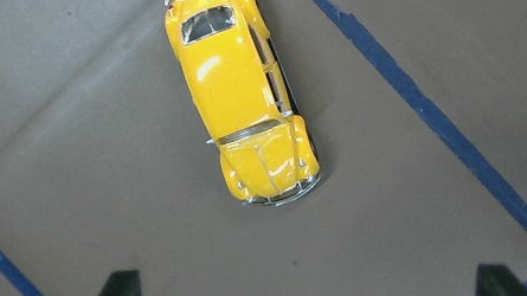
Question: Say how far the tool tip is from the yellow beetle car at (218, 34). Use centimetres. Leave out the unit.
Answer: 12.8

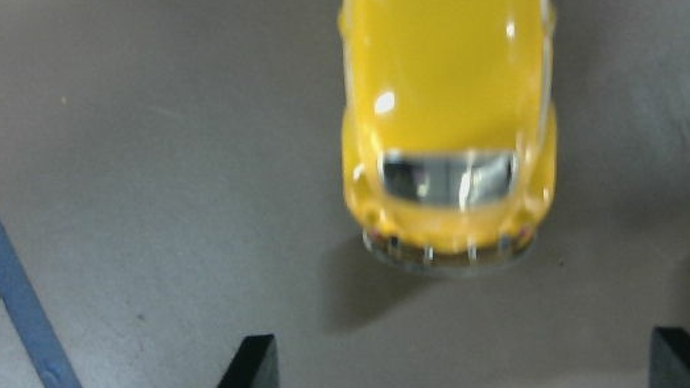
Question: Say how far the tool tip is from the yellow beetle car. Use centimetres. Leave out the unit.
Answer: 7.1

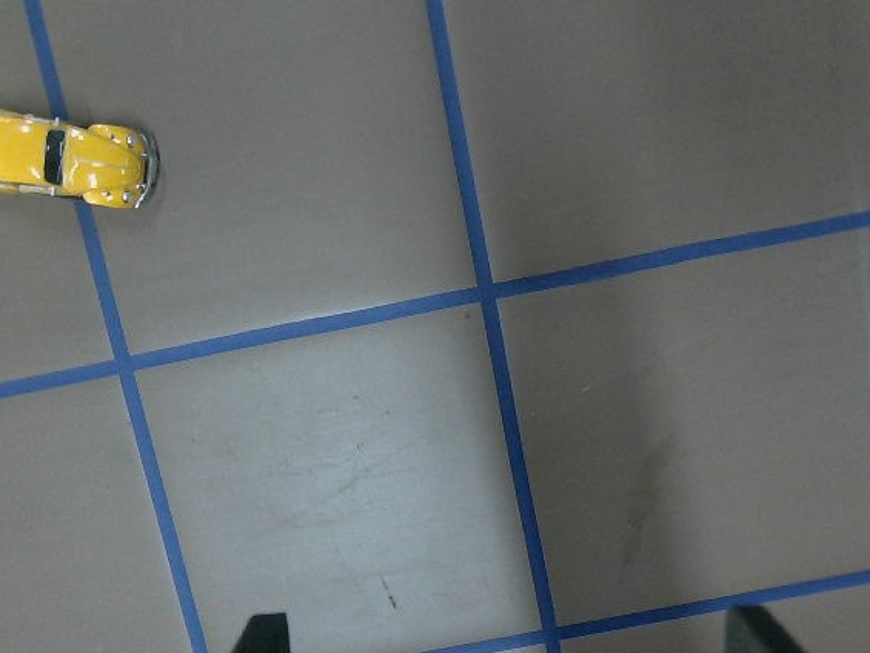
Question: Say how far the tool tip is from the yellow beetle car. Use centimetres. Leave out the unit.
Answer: 41.5

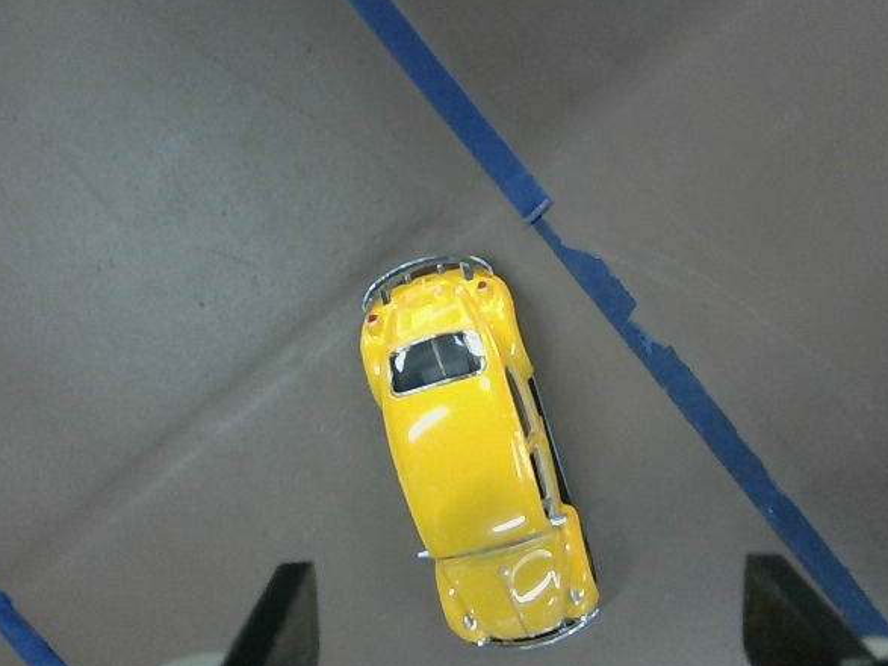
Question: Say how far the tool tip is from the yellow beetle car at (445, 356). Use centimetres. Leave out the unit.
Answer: 6.2

